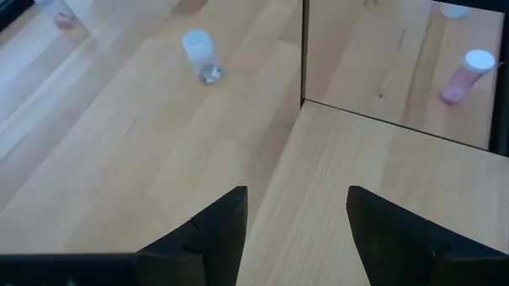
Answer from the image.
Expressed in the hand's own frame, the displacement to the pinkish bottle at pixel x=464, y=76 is twenty centimetres right, four centimetres up and twenty-one centimetres forward.
